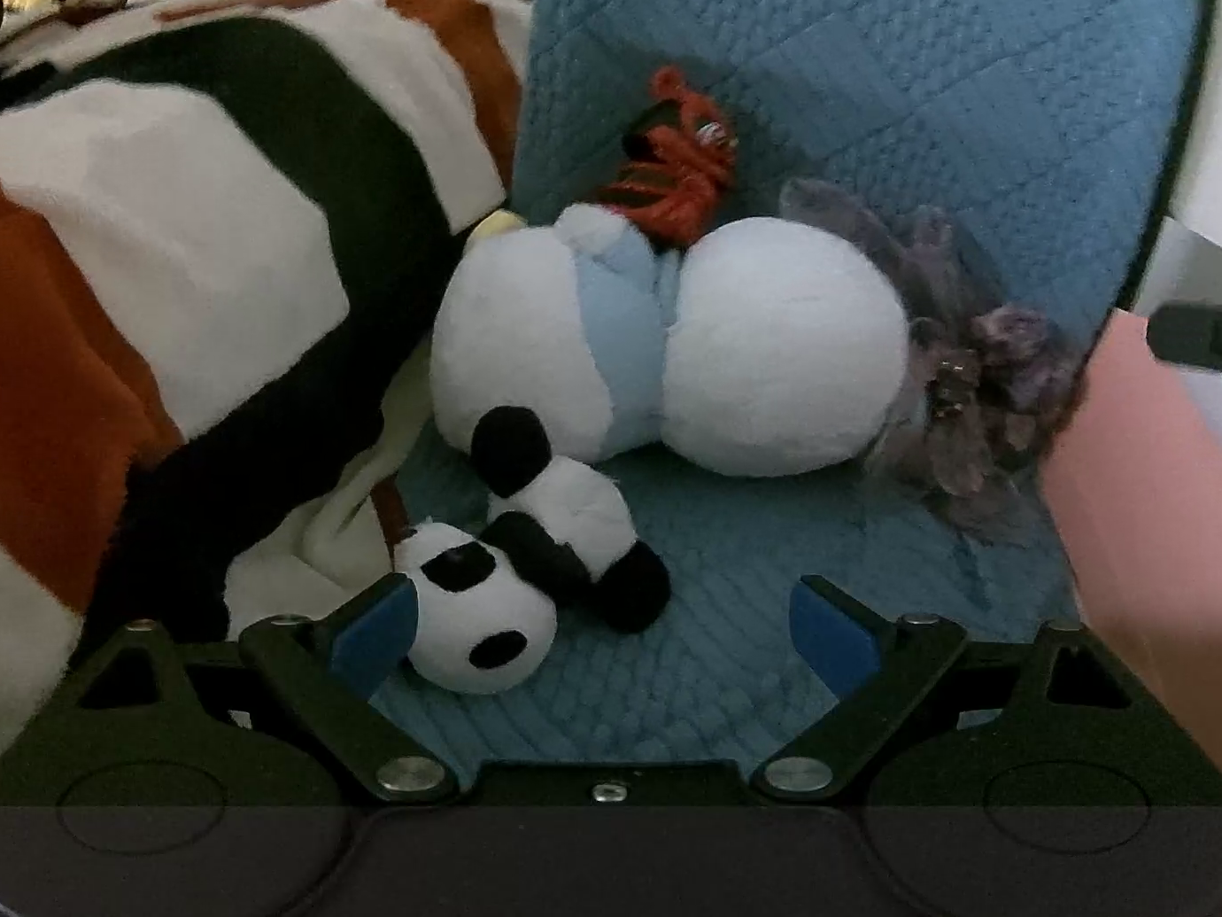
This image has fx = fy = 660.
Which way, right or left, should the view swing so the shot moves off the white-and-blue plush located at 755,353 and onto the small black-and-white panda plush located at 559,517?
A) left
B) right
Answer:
A
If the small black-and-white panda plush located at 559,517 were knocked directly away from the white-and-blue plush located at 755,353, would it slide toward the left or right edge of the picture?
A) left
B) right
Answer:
A
